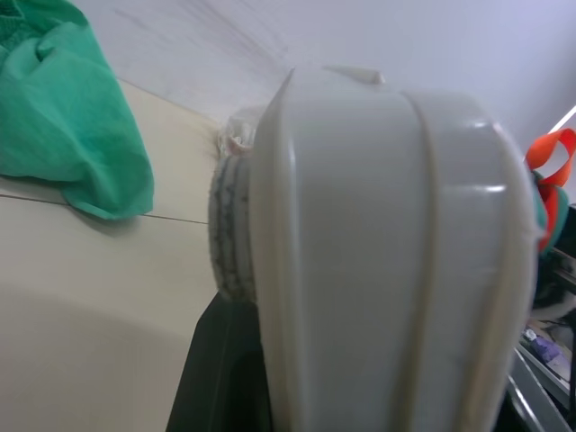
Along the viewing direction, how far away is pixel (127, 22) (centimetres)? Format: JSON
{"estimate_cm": 54.0}
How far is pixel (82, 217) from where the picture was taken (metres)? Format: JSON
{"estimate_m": 0.270}
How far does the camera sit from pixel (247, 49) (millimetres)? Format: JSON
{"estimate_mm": 677}
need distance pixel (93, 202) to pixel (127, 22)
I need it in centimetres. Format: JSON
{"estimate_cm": 39.0}
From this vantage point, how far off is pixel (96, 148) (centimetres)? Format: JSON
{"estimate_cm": 30.2}
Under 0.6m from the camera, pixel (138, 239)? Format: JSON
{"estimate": true}
